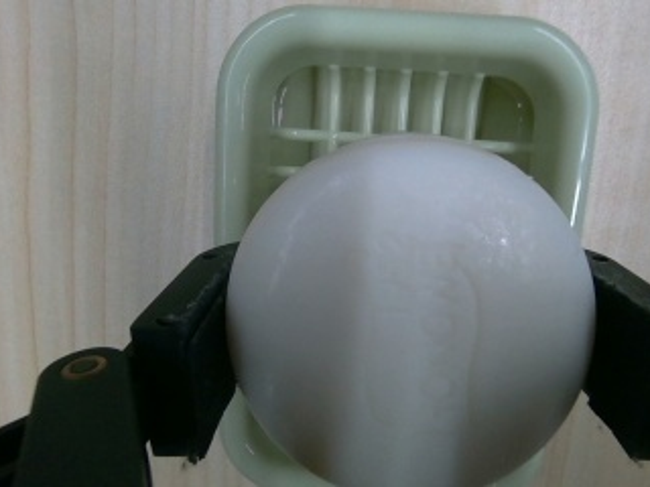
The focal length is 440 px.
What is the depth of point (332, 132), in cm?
11.5
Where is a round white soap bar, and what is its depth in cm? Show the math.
Location: (411, 305)
Endpoints: (228, 311), (592, 311)
Apparent span = 592 - 228 = 364 px
Actual span ≈ 6.1 cm
Depth = focal length * actual span / apparent span = 440 * 6.1 / 364 = 7.4 cm
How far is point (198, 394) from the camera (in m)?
0.069
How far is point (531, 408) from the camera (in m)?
0.071
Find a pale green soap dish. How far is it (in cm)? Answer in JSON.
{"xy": [340, 76], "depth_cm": 10.9}
